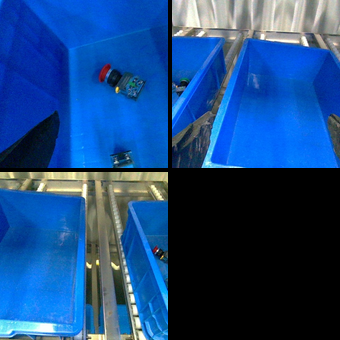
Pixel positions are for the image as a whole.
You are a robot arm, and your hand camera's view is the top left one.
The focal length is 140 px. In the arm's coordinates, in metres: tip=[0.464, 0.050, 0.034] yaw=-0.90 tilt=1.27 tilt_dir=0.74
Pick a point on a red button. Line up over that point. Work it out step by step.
Red button: pixel (120, 81)
Going straight down, the gripper lands at: (127, 162)
Offset right in the picture ≈ 0.004 m
Offset up in the picture ≈ 0.127 m
Picture right, in the arm's axes = (cos(yaw), sin(yaw)) = (cos(-0.90), sin(-0.90)) = (0.622, -0.783)
Picture up, in the arm's axes = (-sin(yaw), cos(yaw)) = (0.783, 0.622)
Move = offset right × picture right + offset up × picture up = 0.004 × (0.622, -0.783) + 0.127 × (0.783, 0.622) = (0.102, 0.076) m
Goal = tip + move = (0.464, 0.050) + (0.102, 0.076) = (0.566, 0.126) m
Length of the move = √(0.102² + 0.076²) = 0.127 m
Lined up to begin with (within 0.02 m)? 0.127 ≥ 0.02, so no
